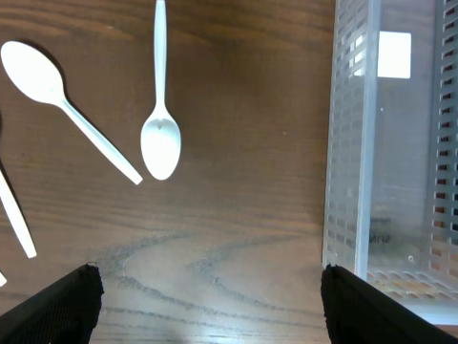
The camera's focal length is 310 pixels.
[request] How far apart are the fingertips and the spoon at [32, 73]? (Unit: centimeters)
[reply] approx. 27.7 cm
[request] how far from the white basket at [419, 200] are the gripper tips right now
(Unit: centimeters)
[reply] approx. 30.0 cm
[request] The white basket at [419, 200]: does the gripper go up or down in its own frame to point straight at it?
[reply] down
